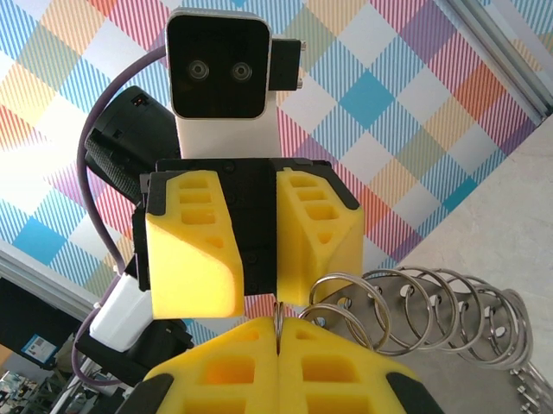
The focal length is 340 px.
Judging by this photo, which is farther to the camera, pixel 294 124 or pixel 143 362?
pixel 294 124

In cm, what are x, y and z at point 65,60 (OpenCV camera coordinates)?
(-39.5, -28.2, 64.1)

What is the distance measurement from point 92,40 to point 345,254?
72.3cm

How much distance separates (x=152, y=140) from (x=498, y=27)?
0.74 metres

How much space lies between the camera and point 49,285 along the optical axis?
0.77 m

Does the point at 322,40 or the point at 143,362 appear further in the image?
the point at 322,40

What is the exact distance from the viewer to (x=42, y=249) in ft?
2.48

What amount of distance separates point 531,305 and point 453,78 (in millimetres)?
471

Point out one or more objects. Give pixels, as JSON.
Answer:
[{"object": "keyring", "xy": [415, 309]}]

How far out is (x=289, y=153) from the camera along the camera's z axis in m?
0.73

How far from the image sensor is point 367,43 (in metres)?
0.67

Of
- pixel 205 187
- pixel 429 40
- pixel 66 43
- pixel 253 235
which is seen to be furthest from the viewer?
pixel 429 40

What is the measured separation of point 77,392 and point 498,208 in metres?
1.05

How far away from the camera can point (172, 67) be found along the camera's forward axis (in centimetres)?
13.8

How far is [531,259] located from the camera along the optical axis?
52.5 cm

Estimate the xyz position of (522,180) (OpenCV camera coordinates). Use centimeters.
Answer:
(47.3, -5.2, 63.6)

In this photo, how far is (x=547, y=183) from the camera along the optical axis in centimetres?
59.0

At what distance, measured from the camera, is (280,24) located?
2.130 ft
